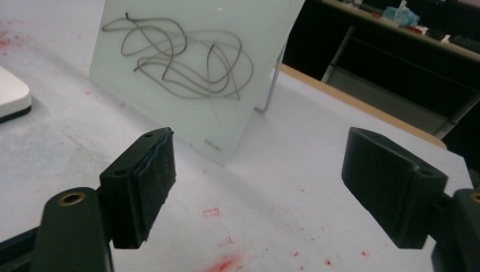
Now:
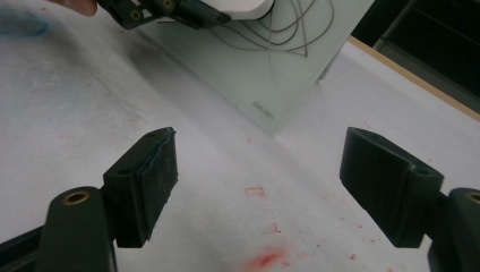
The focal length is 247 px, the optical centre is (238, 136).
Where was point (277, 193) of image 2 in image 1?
[231, 211]
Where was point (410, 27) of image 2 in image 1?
[352, 53]
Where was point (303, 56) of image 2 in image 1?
[237, 99]
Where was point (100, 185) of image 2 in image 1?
hidden
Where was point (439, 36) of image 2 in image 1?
[377, 59]
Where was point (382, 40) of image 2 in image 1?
[331, 66]
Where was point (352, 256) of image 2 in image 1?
[296, 253]
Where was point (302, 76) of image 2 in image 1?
[240, 114]
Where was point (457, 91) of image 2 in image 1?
[403, 102]
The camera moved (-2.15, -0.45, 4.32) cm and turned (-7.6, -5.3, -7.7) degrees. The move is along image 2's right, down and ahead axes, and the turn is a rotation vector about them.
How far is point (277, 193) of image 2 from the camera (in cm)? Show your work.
Same point in image 1: (231, 211)
Lens distortion: small
Without the rotation = (231, 211) rotated by (7.6, 5.3, 7.7) degrees = (246, 176)
Disparity in x = 246 − 277 = -31 px
Pixels from centre = 246 − 238 = 8 px
Depth = (focal length × move right − pixels from centre × move ahead) ÷ disparity = (247 × (-2.15) − 8 × 4.32) ÷ (-31) = (-531.05 − 34.56) ÷ (-31) = -565.61 ÷ (-31) = 18.2 cm
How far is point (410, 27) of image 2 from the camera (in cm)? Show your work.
Same point in image 1: (352, 53)
Lens distortion: small
Without the rotation = (352, 53) rotated by (7.6, 5.3, 7.7) degrees = (402, 29)
Disparity in x = 402 − 410 = -8 px, too small to triangulate
Depth ≈ 136.0 cm
